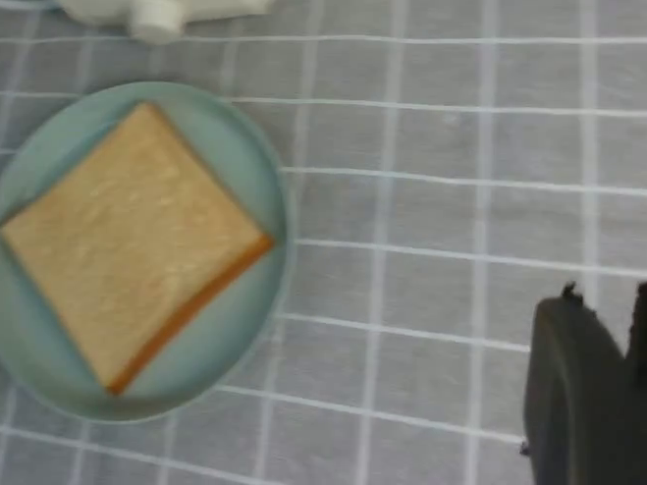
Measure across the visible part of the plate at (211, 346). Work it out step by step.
Physical size ≈ 18.5 cm
Edge pixels: (55, 407), (211, 95)
Size in pixels = √((211 - 55)² + (407 - 95)²) = 349 px
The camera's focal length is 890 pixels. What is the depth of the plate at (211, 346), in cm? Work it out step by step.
Distance = focal length · physical size / size in pixels = 890 · 18.5 / 349 = 47.2 cm
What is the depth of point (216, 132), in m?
0.499
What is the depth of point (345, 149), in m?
0.483
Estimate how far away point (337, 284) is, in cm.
45.5
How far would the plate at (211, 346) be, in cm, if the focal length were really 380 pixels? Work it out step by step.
Distance = focal length · physical size / size in pixels = 380 · 18.5 / 349 = 20.1 cm
